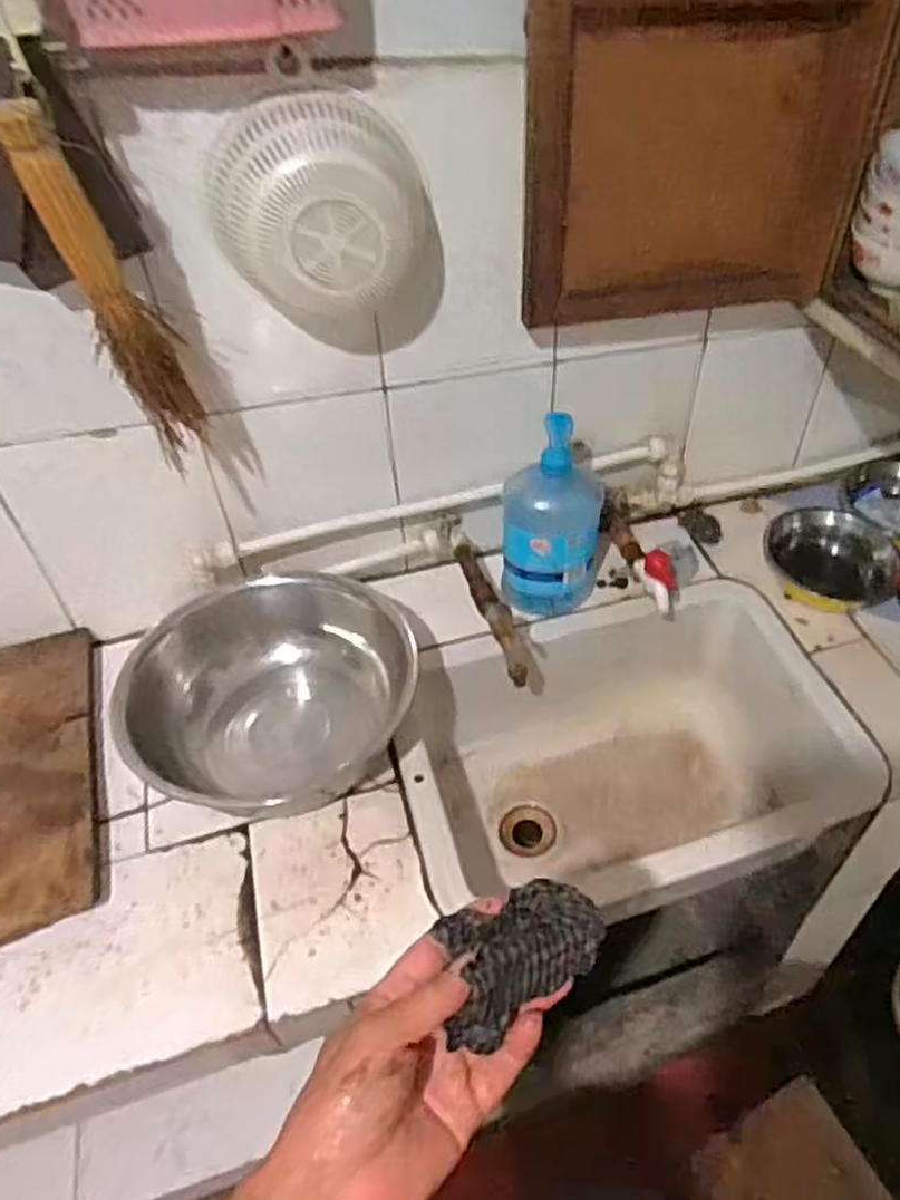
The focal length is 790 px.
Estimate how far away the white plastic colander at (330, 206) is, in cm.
71.2
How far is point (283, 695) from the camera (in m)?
0.802
